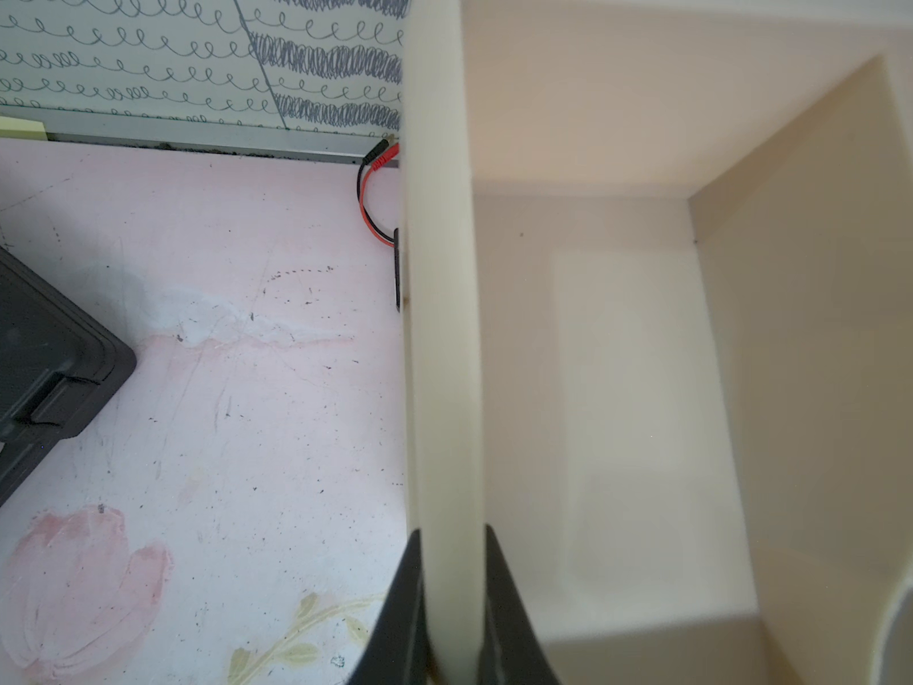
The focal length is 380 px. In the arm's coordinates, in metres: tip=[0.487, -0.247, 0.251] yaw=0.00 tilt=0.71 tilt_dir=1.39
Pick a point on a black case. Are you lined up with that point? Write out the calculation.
Black case: pixel (19, 367)
Where the gripper would land if it went straight down: (452, 551)
Gap right in the picture ≈ -0.244 m
Gap up in the picture ≈ 0.063 m
Picture right, in the arm's axes = (cos(yaw), sin(yaw)) = (cos(0.00), sin(0.00)) = (1.000, 0.000)
Picture up, in the arm's axes = (-sin(yaw), cos(yaw)) = (0.000, 1.000)
Move = gap right * picture right + gap up * picture up = -0.244 * (1.000, 0.000) + 0.063 * (0.000, 1.000) = (-0.244, 0.063) m
Goal = tip + move = (0.487, -0.247) + (-0.244, 0.063) = (0.243, -0.184) m
Distance to move = sqrt((-0.244)^2 + 0.063^2) = 0.252 m
Lined up (within 0.02 m)? 0.252 >= 0.02, so no
